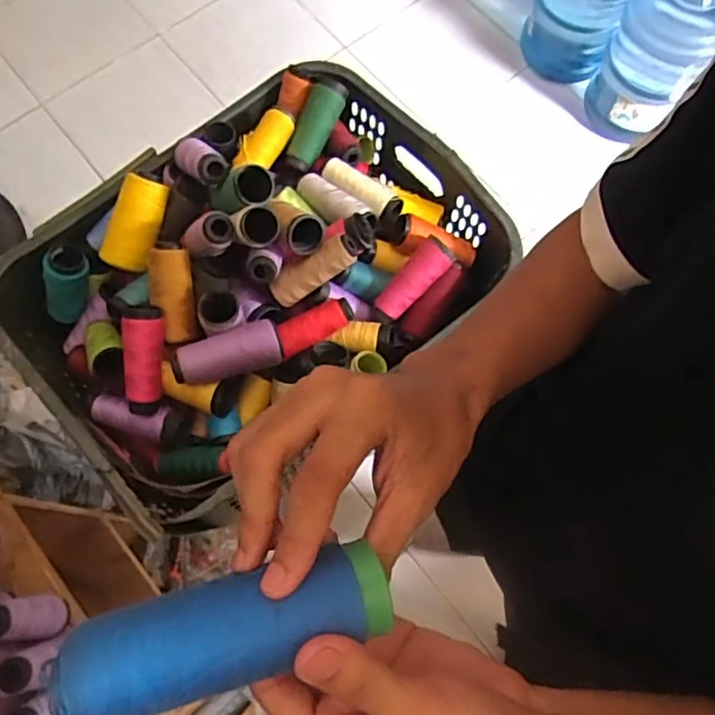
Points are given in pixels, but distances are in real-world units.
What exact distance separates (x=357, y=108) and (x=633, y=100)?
1036 mm

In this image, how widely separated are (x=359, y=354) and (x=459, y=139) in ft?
3.884

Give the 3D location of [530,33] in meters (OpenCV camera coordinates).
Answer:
(0.481, -0.900, 1.683)

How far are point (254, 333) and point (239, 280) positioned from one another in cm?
8.9

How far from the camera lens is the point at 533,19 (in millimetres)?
1663

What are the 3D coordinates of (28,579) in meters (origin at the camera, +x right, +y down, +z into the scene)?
(-0.398, 0.269, 0.725)

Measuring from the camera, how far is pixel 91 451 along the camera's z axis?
24.63 inches

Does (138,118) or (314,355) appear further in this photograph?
(138,118)

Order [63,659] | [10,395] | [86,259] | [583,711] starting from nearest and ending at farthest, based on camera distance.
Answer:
[63,659], [583,711], [86,259], [10,395]

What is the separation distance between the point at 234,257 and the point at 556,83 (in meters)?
1.381

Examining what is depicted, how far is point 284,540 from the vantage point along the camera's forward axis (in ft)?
0.719

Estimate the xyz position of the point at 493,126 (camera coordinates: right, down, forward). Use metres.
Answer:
(0.381, -0.644, 1.691)

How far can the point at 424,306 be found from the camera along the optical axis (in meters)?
0.748

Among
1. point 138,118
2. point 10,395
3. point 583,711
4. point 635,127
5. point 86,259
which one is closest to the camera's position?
point 583,711

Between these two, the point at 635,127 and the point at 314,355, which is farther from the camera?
the point at 635,127

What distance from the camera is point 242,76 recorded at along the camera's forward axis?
1.809 meters

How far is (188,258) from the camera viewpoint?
2.198 ft

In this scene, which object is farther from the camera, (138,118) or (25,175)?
(138,118)

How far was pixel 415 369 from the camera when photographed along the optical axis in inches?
11.72

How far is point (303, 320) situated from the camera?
69.9 cm

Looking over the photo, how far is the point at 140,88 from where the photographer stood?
1758 millimetres

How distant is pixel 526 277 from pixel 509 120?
1473mm

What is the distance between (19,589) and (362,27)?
1699mm
